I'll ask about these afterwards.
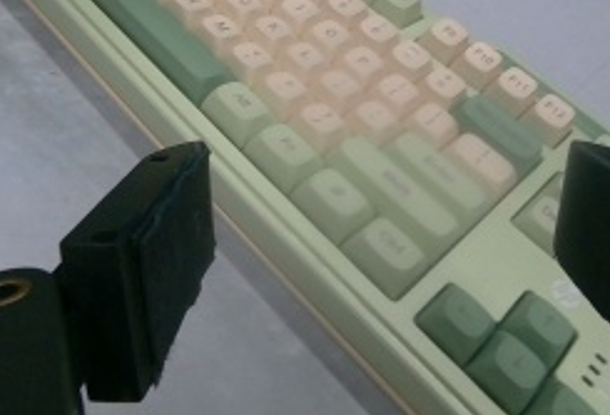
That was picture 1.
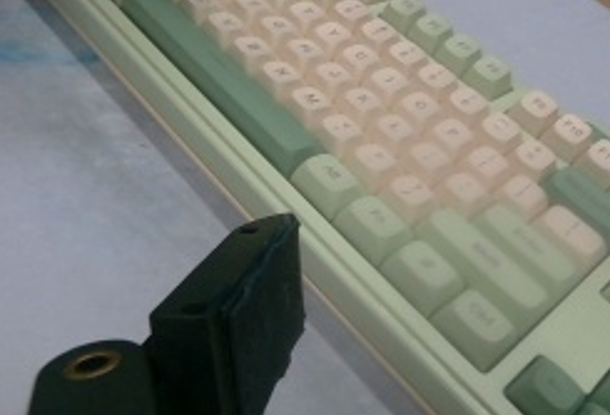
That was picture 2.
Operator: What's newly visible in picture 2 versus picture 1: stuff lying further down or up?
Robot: up
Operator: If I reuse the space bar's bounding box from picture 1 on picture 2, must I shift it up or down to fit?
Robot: down
